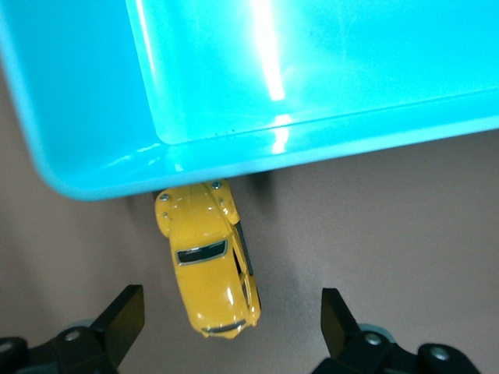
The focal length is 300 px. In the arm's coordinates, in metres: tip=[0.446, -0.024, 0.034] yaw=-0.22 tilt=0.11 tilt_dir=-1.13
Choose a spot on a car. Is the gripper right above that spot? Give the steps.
Car: pixel (209, 258)
Spot straight below the gripper: (232, 298)
Gap right in the image ≈ -0.013 m
Gap up in the image ≈ 0.025 m
Image right, in the arm's axes = (cos(yaw), sin(yaw)) = (cos(-0.22), sin(-0.22)) = (0.976, -0.218)
Image up, in the arm's axes = (-sin(yaw), cos(yaw)) = (0.218, 0.976)
Move = gap right · image right + gap up · image up = -0.013 · (0.976, -0.218) + 0.025 · (0.218, 0.976) = (-0.007, 0.027) m
Target = tip + move = (0.446, -0.024) + (-0.007, 0.027) = (0.439, 0.003) m
Distance to move = √((-0.007)² + 0.027²) = 0.028 m
Lined up (within 0.02 m)? 0.028 ≥ 0.02, so no
